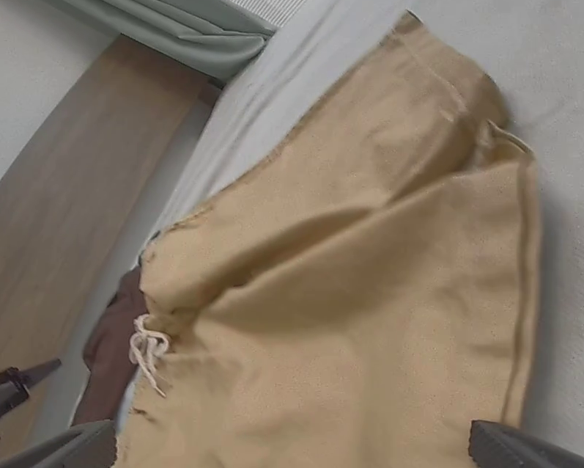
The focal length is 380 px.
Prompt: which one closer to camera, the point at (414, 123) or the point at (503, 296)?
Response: The point at (503, 296)

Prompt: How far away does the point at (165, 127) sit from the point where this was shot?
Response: 50.0 inches

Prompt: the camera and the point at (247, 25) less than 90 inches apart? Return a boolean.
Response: True

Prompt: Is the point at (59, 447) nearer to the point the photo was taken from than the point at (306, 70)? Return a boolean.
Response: True

